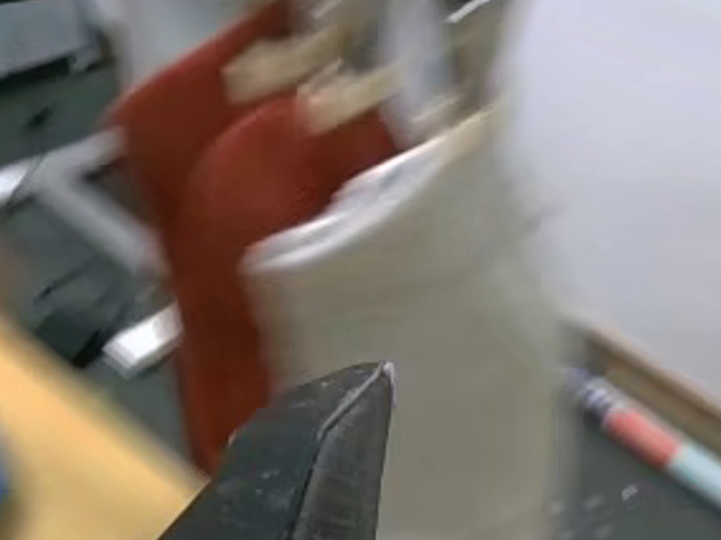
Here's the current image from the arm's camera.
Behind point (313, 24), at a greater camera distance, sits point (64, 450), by 18.6cm.
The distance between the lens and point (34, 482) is 43.5cm.
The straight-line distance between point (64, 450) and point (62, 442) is 0.5cm.
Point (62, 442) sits 45.4cm from the camera.
